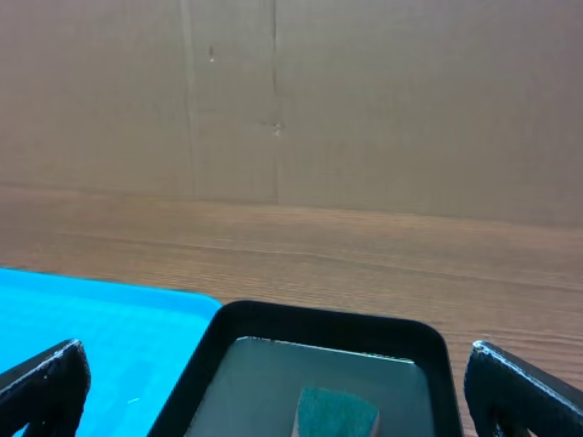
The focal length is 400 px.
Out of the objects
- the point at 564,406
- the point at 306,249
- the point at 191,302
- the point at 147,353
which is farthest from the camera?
the point at 306,249

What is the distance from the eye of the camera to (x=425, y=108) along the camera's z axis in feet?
1.81

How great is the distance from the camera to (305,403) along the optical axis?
26.4 centimetres

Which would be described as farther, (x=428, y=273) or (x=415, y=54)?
(x=415, y=54)

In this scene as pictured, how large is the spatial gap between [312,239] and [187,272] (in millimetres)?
173

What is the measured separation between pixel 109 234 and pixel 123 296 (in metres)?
0.18

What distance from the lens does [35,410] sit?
7.4 cm

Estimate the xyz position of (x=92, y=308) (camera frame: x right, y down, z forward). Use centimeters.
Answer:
(-20.9, 9.5, 40.4)

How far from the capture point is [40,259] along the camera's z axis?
49.9 cm

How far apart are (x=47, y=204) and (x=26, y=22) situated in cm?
30.0

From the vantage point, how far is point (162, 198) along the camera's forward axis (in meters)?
0.69

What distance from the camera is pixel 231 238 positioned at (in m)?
0.55

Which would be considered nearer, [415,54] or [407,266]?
[407,266]

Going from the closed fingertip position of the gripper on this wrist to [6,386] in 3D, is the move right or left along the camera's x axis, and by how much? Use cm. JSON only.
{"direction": "left", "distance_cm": 4.6}

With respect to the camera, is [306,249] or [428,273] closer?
[428,273]

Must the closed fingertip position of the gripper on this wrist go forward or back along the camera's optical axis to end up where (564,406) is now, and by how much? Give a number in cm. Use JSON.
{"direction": "back", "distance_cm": 2.9}

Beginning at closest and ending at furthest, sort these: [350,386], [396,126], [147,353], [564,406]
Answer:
1. [564,406]
2. [350,386]
3. [147,353]
4. [396,126]

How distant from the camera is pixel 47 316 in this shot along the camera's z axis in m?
0.39

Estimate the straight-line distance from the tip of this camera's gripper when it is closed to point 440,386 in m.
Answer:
0.24

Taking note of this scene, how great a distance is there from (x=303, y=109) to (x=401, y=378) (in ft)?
1.31

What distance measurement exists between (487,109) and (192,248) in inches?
17.26

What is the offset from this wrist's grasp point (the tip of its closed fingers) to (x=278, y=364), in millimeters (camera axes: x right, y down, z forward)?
(-7, 89, 238)

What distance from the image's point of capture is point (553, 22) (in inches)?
19.19

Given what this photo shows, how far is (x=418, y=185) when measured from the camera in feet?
1.95

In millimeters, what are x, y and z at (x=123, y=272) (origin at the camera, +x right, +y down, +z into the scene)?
(-205, 66, 471)

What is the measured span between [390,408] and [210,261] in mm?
278

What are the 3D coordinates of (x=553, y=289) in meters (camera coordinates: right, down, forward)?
(0.281, 0.076, 0.433)
